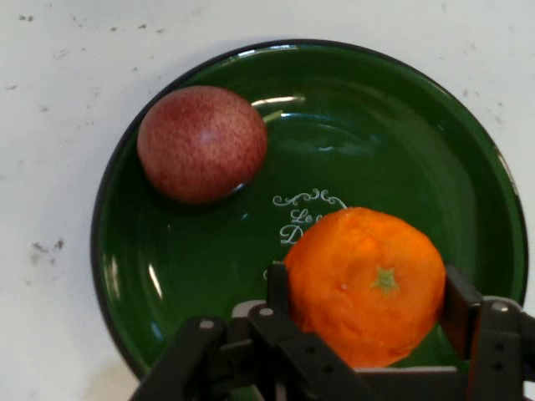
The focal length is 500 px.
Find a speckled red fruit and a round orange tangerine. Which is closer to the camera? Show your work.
Speckled red fruit: at (201, 142), depth ≈ 24.3 cm
Round orange tangerine: at (364, 284), depth ≈ 15.8 cm
Depths: 15.8 < 24.3
Closer: round orange tangerine
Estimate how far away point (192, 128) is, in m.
0.244
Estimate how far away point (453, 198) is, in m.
0.299
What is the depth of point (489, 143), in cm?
28.4
